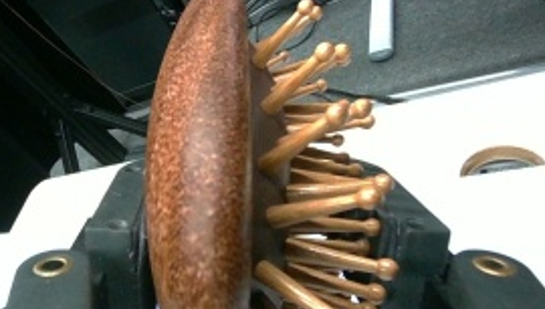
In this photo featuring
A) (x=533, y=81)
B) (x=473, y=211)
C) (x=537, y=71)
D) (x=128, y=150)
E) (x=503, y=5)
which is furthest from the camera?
(x=128, y=150)

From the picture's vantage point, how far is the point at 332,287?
82mm

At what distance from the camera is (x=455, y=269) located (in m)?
0.076

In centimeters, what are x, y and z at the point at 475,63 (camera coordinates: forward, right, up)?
(119.3, 50.6, 22.9)

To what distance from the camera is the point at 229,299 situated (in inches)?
2.42

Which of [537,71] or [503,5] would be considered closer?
[537,71]

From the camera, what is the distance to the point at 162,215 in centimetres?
6.3

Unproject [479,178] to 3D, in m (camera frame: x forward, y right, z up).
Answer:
(0.291, 0.126, -0.015)

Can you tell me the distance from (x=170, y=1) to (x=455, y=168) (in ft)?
4.921

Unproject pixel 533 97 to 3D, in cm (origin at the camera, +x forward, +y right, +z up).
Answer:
(33.8, 18.3, 4.0)

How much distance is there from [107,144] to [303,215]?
160.8 cm

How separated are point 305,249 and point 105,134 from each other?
1608 mm

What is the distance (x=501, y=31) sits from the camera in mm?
1228

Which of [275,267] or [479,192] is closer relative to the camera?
[275,267]

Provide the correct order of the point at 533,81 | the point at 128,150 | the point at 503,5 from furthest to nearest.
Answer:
1. the point at 128,150
2. the point at 503,5
3. the point at 533,81

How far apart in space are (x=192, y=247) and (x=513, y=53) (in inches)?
50.54

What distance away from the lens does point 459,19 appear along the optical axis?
1.322 meters

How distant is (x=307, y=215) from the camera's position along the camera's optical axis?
8.0cm

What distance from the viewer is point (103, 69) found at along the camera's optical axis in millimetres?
1521

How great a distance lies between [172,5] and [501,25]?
1056mm

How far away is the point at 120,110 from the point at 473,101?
1438mm

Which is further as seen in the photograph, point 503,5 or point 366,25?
point 366,25

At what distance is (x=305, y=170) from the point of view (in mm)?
94
